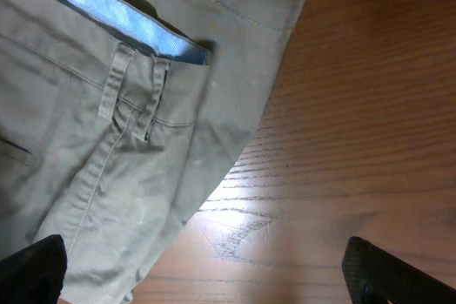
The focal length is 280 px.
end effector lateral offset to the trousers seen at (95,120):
0.082 meters to the left
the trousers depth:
0.210 meters
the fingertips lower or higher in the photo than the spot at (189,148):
lower
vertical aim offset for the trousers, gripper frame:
0.008 meters up
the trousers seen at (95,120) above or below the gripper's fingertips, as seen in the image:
above
